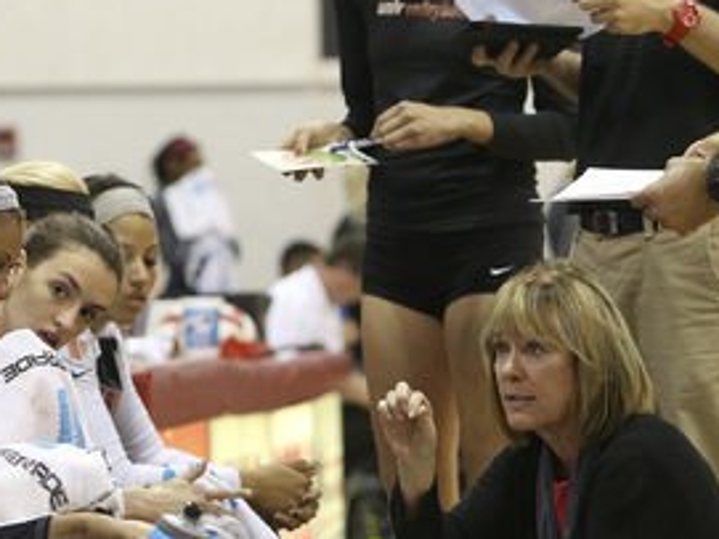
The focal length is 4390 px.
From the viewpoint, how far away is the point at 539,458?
7914 millimetres

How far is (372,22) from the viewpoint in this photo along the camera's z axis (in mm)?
9660

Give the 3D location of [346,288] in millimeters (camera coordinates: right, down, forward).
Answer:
(-70, 98, 23158)

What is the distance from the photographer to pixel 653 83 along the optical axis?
8.44 metres

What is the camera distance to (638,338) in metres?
8.42

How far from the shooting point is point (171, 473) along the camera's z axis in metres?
8.80

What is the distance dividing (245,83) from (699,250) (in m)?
20.7

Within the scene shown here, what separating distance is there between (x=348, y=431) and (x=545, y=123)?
1372 cm

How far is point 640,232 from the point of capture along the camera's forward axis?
27.6ft

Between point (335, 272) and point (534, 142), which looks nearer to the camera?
point (534, 142)

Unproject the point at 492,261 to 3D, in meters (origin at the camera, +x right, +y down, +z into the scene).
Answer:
(0.28, -0.02, 9.21)

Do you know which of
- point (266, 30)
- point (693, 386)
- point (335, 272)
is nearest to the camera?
point (693, 386)

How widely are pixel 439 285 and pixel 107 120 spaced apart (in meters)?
19.9

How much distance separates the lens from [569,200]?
7.58 metres

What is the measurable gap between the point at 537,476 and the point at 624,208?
52 centimetres

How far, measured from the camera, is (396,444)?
762 centimetres

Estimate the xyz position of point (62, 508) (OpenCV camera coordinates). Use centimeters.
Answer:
(-47, 38, 693)

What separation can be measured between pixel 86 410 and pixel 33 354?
2.11 ft

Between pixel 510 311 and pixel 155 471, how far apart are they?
4.21ft

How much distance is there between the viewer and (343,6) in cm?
986

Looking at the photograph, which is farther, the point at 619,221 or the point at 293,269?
the point at 293,269

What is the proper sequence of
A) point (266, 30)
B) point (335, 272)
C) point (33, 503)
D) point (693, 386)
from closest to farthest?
point (33, 503), point (693, 386), point (335, 272), point (266, 30)

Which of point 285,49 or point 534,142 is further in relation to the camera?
point 285,49
